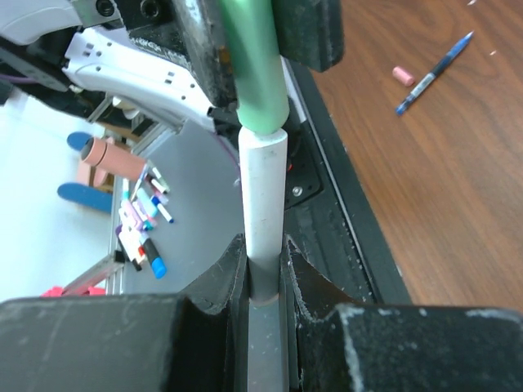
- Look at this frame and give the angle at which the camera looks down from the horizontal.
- 44 deg.
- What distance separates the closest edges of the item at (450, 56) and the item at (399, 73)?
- 14 millimetres.
